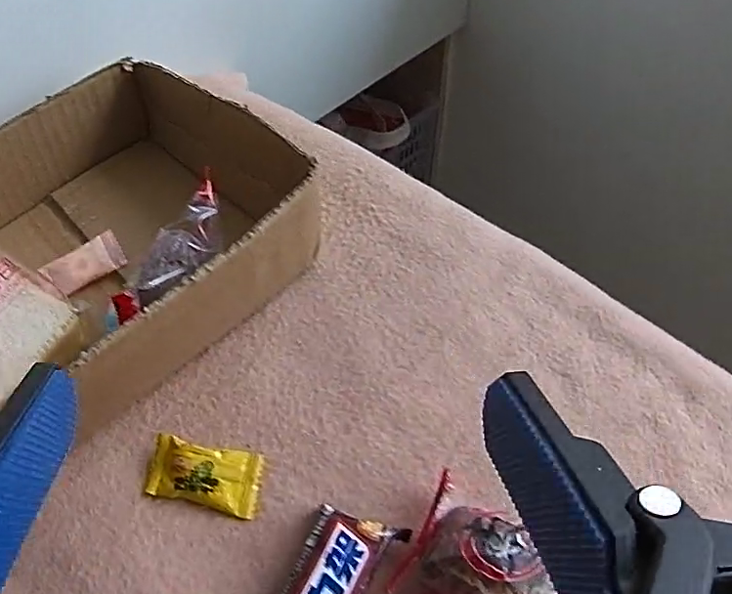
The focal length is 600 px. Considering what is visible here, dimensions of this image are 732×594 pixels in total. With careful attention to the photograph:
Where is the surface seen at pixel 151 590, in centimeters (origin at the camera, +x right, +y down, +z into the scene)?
(-7.8, 11.8, 20.6)

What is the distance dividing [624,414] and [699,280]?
1.821 feet

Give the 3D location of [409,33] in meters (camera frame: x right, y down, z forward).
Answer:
(0.055, -0.294, 0.635)

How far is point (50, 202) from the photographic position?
1.069ft

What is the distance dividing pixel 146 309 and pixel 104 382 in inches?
1.39

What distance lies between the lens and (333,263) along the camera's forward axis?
0.313 meters

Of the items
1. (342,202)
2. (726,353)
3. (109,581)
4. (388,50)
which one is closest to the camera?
(109,581)

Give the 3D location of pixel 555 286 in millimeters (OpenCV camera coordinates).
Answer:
(99, -3, 305)

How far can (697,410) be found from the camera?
26.2 centimetres

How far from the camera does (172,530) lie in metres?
0.223

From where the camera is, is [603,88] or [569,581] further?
[603,88]

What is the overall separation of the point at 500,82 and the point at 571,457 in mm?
733

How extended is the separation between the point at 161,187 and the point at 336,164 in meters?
0.105

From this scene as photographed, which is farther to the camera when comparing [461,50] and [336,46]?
[461,50]

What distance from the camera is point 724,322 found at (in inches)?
28.11

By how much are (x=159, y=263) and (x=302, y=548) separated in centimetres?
13.1

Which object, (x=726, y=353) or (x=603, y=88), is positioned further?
(x=726, y=353)

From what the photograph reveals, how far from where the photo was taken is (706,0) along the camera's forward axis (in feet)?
1.624

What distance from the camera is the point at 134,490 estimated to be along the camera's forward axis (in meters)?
0.233

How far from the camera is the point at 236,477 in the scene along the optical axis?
0.235 metres

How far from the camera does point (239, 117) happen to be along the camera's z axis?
29.0 centimetres

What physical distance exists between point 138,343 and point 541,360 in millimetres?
182

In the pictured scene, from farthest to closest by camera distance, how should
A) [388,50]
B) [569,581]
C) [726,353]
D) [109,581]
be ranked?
[726,353] → [388,50] → [109,581] → [569,581]
